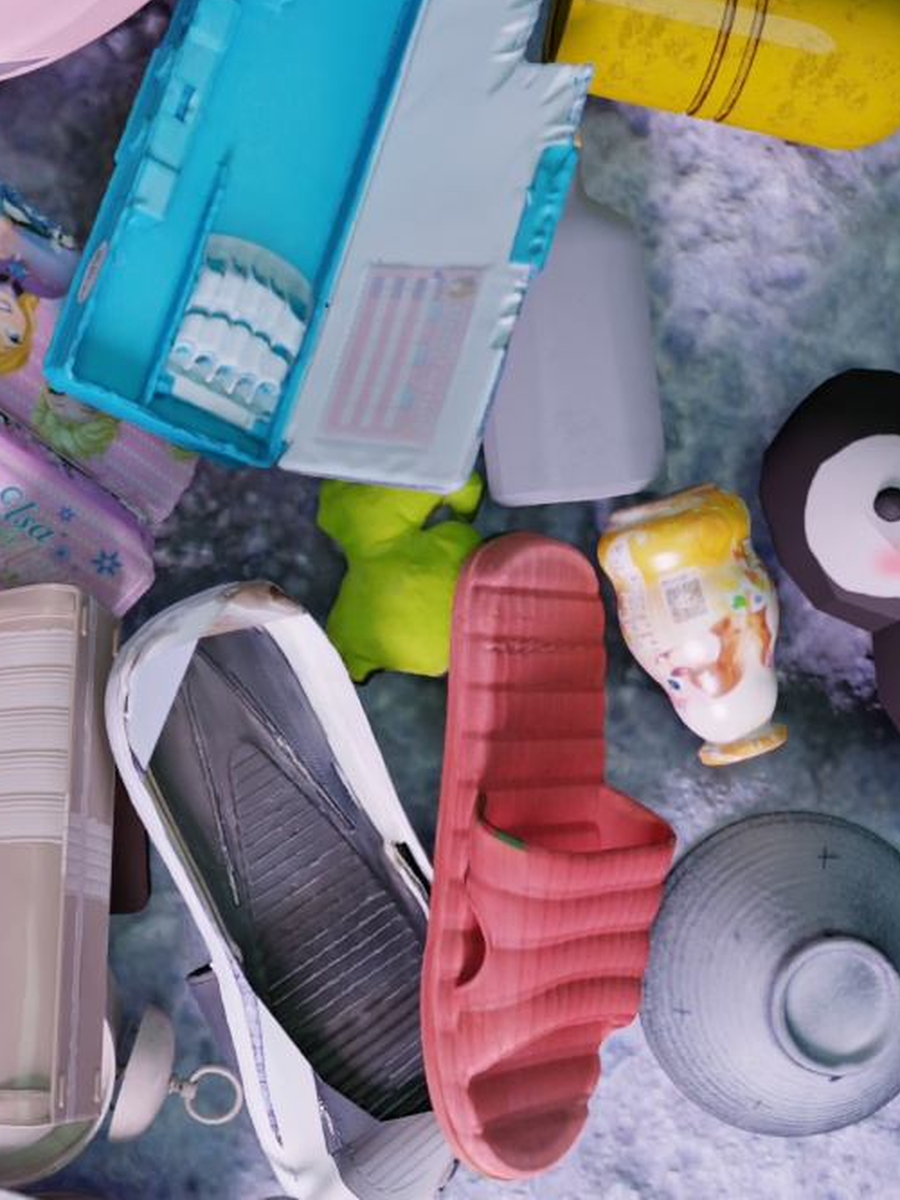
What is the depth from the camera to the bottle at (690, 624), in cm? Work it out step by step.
Opposite edges: (661, 497), (745, 760)
Actual size across the view ≈ 11.1 cm
Size in pixels = sqrt((745 - 661)^2 + (760 - 497)^2) = 276 px
Focal length ≈ 1650 px
Distance from the camera = focal length * actual size / size in pixels = 1650 * 11.1 / 276 = 66.4 cm
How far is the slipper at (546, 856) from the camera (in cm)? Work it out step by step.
Opposite edges: (575, 546), (517, 1179)
Actual size across the view ≈ 24.5 cm
Size in pixels = sqrt((575 - 517)^2 + (1179 - 546)^2) = 636 px
Distance from the camera = focal length * actual size / size in pixels = 1650 * 24.5 / 636 = 63.6 cm
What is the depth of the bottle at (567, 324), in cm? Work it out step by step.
Opposite edges: (572, 183), (594, 501)
Actual size across the view ≈ 12.8 cm
Size in pixels = sqrt((594 - 572)^2 + (501 - 183)^2) = 319 px
Distance from the camera = focal length * actual size / size in pixels = 1650 * 12.8 / 319 = 66.2 cm
